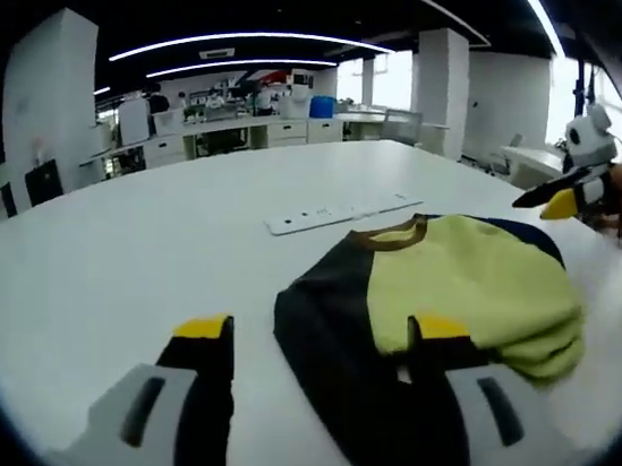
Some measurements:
| the surface at x=386, y=51 z distance from camera | 4.68 meters |
| the surface at x=180, y=371–the surface at x=334, y=60 distance | 8.10 meters |
| spatial distance the surface at x=393, y=35 to the surface at x=216, y=309 | 6.16 meters |
| direct distance the surface at x=332, y=63–the surface at x=492, y=162 | 6.07 meters |
| depth at the surface at x=334, y=60 | 6.03 meters |
| the surface at x=393, y=35 depth estimate | 3.83 meters |
